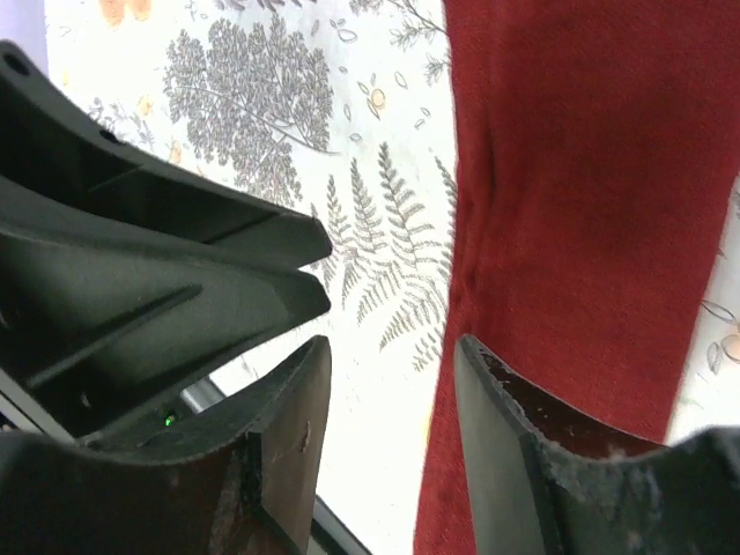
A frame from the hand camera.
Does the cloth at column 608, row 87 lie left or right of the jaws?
The cloth at column 608, row 87? right.
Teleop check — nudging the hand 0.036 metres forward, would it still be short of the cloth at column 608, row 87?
yes
